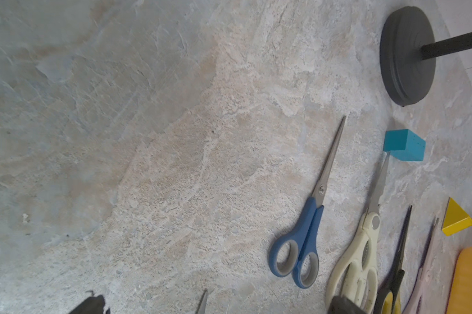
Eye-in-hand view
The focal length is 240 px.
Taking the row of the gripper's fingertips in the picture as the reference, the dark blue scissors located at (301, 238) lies above it.
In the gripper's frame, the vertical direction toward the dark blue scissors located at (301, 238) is down.
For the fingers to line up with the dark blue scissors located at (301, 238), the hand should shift 0.076 m to the right.
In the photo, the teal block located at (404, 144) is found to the right of the gripper.
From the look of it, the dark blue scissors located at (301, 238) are 0.225 m from the camera.
